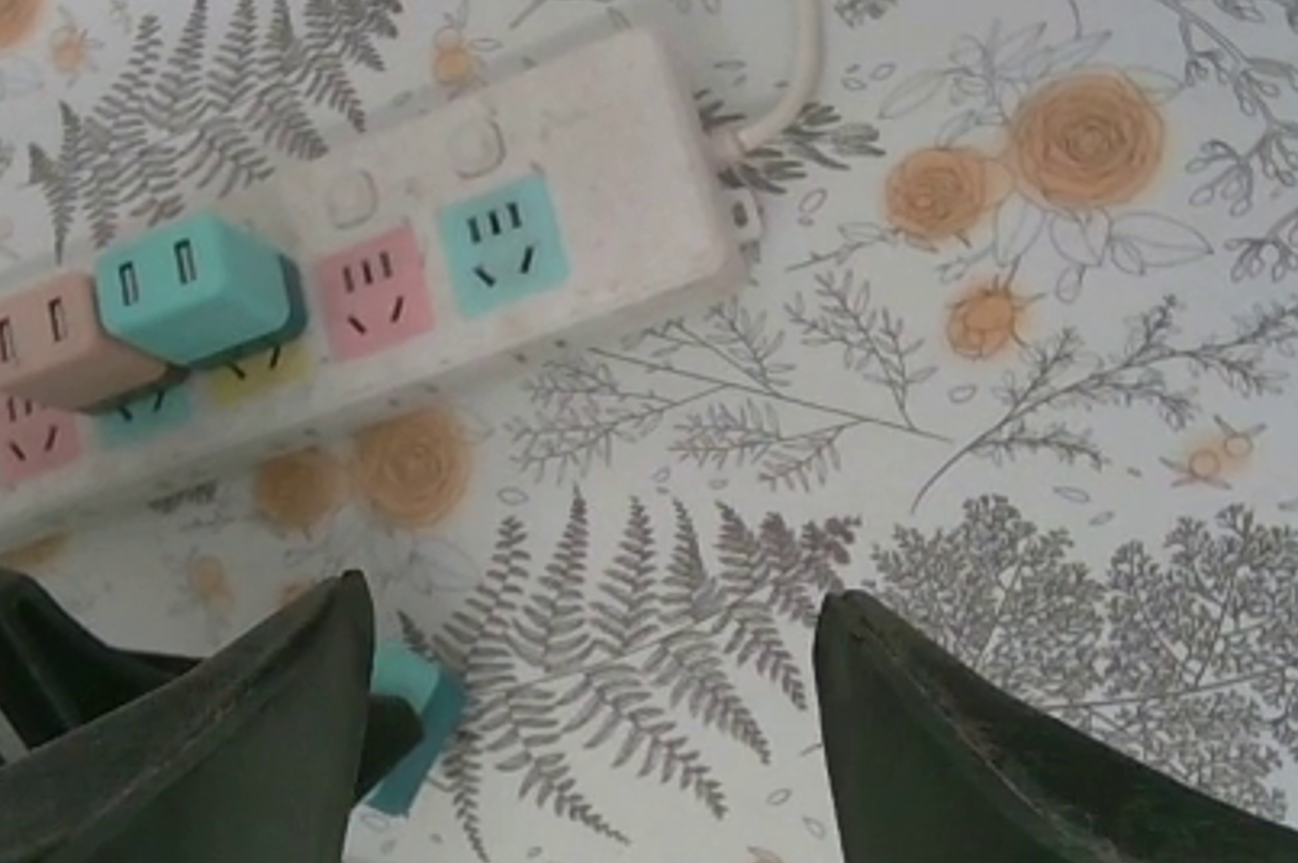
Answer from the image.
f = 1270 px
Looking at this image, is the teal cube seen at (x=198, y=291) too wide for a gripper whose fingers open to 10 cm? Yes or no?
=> no
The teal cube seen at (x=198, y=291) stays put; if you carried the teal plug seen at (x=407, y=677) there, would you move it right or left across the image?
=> left
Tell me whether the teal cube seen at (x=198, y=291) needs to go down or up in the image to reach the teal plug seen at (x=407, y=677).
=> down
